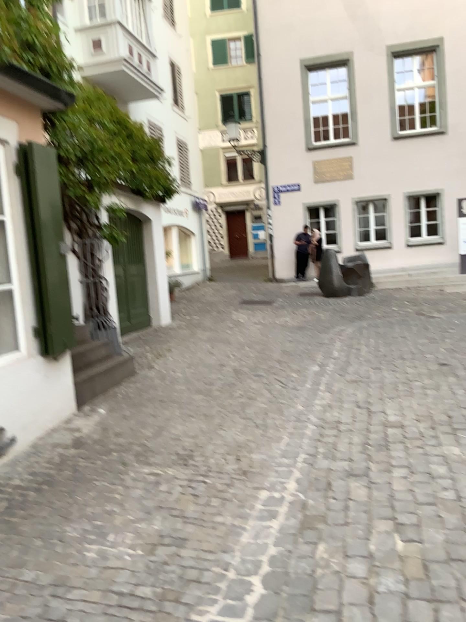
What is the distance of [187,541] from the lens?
8.62 feet

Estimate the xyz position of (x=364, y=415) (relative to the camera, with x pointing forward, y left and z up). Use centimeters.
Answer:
(425, -107, -87)

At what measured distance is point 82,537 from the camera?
2.69 meters

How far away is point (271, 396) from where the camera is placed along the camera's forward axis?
193 inches

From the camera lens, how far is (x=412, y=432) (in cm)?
381

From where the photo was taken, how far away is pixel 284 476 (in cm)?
330

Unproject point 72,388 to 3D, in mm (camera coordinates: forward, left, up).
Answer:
(4621, 1437, -709)

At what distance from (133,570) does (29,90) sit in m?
3.49

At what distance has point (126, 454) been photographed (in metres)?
3.69

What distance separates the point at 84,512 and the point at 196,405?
1.84 meters

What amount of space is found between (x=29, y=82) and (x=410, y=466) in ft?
12.8

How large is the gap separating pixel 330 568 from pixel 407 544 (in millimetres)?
421

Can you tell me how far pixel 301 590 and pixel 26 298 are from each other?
300cm

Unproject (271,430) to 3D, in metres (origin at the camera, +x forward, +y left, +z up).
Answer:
(4.09, -0.30, -0.95)

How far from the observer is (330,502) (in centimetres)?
292

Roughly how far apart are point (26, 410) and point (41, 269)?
43.9 inches

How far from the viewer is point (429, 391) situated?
4676 millimetres

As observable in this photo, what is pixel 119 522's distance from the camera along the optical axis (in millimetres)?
2818
